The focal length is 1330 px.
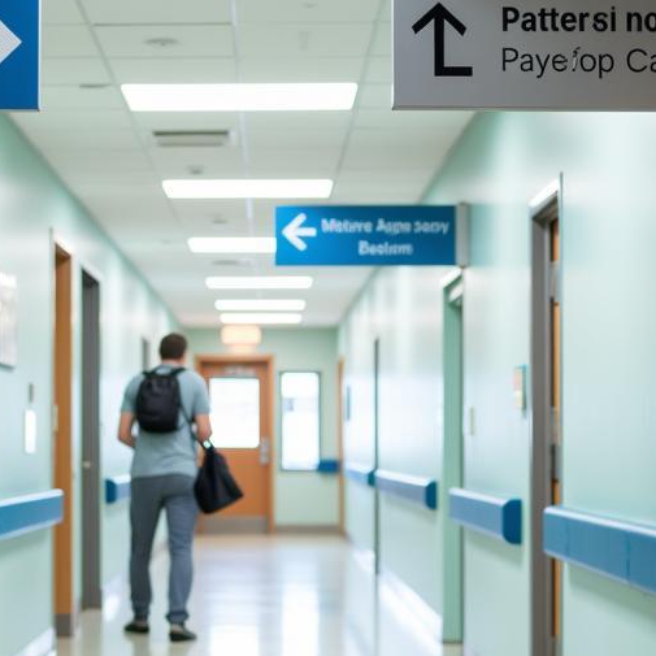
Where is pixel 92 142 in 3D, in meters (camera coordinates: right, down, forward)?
(-1.31, -1.04, 7.39)

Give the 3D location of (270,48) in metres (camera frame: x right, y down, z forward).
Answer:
(-0.25, -1.21, 5.81)

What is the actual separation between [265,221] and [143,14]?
487 centimetres

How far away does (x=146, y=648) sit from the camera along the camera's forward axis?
296 inches

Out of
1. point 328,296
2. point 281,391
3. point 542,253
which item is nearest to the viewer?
point 542,253

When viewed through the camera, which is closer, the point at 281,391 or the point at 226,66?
the point at 226,66

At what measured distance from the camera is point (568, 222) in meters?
4.98

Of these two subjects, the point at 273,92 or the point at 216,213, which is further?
the point at 216,213

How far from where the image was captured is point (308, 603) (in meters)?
10.0

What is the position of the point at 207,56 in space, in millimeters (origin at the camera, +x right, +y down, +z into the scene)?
(-538, -1199, 5919)

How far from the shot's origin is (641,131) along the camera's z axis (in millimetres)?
4064

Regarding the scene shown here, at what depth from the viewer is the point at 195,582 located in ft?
38.0

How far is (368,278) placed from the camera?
13361mm

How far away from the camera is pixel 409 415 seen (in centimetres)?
993

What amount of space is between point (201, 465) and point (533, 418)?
2941mm

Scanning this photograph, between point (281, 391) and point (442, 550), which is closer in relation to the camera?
point (442, 550)

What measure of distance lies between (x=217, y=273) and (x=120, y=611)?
473cm

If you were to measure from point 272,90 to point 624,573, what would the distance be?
3380 mm

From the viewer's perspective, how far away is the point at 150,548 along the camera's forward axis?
7919 mm

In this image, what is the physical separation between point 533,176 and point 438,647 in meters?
3.37

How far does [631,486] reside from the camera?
410cm

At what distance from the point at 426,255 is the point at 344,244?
17.7 inches

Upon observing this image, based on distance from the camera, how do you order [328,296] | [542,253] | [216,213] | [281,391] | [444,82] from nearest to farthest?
[444,82] → [542,253] → [216,213] → [328,296] → [281,391]
